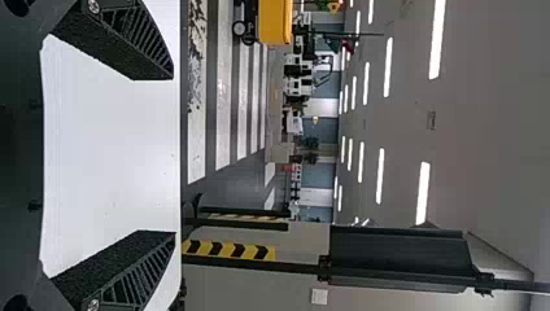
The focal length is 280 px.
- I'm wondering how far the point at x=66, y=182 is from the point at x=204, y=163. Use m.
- 2.538m
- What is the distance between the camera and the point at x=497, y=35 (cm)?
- 257.7cm
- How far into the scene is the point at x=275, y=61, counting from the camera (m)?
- 7.140m
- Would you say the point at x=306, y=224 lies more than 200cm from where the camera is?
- Yep
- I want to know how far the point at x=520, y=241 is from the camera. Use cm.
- 217.2cm
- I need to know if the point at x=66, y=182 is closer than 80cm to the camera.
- Yep
